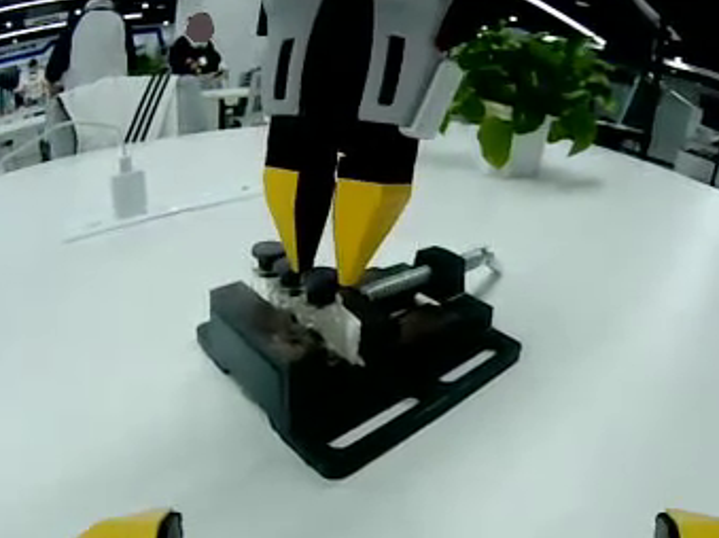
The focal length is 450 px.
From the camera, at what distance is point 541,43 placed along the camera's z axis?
26.40 inches

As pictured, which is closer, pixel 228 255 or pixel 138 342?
pixel 138 342

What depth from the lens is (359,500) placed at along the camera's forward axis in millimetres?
161

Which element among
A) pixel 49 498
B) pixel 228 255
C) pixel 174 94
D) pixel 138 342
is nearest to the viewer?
pixel 49 498

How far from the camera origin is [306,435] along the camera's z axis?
18.6cm

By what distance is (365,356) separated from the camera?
20.4 centimetres

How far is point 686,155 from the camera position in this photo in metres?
3.789

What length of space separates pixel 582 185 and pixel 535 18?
5498 mm

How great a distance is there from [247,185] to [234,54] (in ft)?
16.763

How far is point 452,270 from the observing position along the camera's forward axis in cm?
27.2

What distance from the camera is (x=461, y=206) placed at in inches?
21.76

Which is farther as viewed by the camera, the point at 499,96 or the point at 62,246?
the point at 499,96

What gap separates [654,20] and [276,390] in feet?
7.865

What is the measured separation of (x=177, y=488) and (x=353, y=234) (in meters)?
0.127

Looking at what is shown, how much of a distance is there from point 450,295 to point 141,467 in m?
0.200

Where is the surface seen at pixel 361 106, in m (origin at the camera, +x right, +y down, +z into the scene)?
(0.000, -0.059, 0.157)

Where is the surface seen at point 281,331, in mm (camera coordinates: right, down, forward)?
(-34, 27, 192)

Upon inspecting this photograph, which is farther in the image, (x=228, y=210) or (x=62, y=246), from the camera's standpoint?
(x=228, y=210)

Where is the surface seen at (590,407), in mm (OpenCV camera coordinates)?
(128, 75, 216)

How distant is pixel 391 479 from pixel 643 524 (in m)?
0.116

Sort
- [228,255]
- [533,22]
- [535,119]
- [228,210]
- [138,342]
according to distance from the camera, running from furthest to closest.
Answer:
1. [533,22]
2. [535,119]
3. [228,210]
4. [228,255]
5. [138,342]

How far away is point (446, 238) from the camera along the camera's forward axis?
0.445 metres

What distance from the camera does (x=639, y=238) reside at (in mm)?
528
